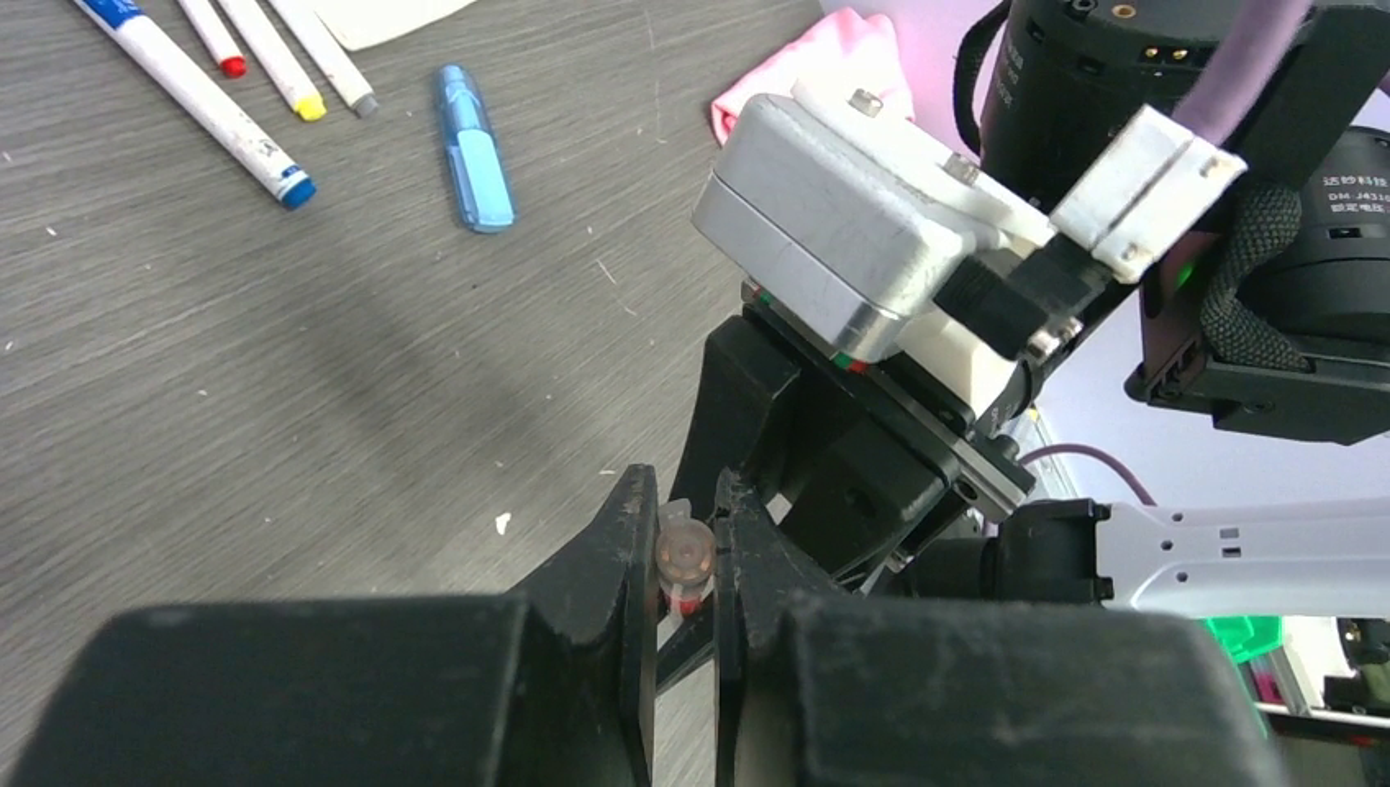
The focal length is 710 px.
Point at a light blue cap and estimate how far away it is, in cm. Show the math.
Location: (474, 148)
Edge pixels: (450, 66), (491, 232)
Span in the image = √((491 - 450)² + (232 - 66)²) = 171 px
Actual span ≈ 8.6 cm
Depth = focal length · actual span / span in the image = 710 · 8.6 / 171 = 35.7 cm
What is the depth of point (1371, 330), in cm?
17.3
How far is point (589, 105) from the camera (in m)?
0.42
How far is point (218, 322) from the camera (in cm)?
27.0
